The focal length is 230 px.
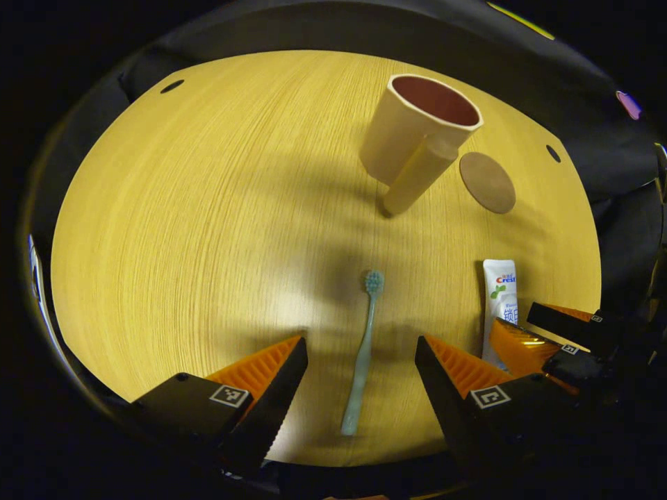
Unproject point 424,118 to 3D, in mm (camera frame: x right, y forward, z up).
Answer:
(46, 95, 84)

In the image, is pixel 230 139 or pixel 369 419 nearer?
pixel 369 419

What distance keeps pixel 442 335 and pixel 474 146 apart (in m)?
0.243

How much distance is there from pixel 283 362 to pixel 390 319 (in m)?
0.083

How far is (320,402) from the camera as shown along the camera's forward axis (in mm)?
127

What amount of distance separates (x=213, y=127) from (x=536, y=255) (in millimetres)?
391

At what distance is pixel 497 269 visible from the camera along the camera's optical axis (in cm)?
14.7

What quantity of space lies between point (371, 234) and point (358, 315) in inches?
2.65

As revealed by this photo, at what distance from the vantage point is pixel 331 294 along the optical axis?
0.488ft

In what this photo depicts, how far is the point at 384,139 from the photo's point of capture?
0.432ft

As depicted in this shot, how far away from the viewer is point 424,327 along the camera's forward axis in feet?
0.481

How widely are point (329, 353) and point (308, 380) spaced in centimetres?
2.9

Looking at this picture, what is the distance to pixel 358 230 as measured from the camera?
0.161 m

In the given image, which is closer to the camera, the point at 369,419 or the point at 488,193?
the point at 369,419

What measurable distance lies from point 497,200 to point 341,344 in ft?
0.719

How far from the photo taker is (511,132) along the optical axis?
0.232m

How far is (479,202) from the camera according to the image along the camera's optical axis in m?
0.179

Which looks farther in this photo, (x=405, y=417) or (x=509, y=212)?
(x=509, y=212)

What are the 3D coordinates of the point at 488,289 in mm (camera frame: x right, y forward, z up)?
(125, 146, -37)

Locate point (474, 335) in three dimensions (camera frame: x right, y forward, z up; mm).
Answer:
(116, 147, -83)

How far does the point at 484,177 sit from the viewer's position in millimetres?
189
